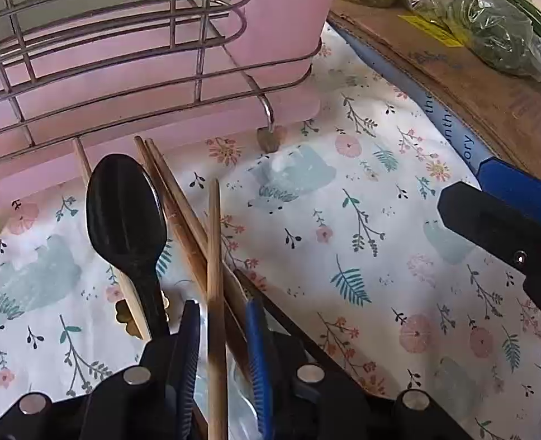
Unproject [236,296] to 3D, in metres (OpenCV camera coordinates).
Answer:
(-0.013, 0.029, 0.129)

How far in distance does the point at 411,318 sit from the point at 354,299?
0.04 m

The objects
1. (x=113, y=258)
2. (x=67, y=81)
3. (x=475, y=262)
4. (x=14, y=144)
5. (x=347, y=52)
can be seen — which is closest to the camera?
(x=113, y=258)

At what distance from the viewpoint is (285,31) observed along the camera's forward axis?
0.561 ft

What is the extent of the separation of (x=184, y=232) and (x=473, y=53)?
0.43 m

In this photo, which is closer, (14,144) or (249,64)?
(14,144)

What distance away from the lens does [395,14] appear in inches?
15.20

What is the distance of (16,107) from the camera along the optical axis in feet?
0.40

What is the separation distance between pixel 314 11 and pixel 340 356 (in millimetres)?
182

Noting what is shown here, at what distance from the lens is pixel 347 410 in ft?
0.21

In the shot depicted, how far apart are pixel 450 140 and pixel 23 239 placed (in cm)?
36.5

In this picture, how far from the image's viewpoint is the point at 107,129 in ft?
0.53

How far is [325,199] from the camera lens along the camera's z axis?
208 mm

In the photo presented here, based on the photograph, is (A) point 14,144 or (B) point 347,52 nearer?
(A) point 14,144

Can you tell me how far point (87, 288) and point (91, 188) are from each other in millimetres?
56

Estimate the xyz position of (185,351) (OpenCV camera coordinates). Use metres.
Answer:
(-0.022, 0.035, 0.085)

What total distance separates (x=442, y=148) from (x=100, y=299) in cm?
26.3

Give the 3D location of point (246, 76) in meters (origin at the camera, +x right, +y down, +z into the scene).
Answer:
(-0.013, -0.088, 0.198)

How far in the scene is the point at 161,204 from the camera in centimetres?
14.7

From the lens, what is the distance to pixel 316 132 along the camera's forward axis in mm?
246

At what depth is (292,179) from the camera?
0.21 meters

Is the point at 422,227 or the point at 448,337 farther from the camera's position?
the point at 422,227

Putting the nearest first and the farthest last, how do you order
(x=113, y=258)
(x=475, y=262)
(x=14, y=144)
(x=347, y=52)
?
1. (x=113, y=258)
2. (x=14, y=144)
3. (x=475, y=262)
4. (x=347, y=52)
